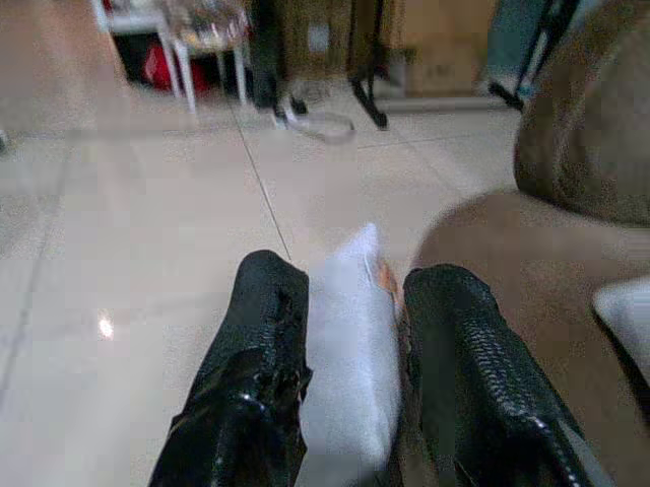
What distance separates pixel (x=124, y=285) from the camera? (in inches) 35.7 in.
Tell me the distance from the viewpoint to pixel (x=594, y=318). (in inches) 13.8 in.
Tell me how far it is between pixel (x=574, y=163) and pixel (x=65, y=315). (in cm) 93.4 cm.
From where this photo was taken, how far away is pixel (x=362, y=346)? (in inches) 13.7 in.
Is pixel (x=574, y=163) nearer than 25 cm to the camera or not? No.
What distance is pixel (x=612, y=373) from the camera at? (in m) 0.307 m.
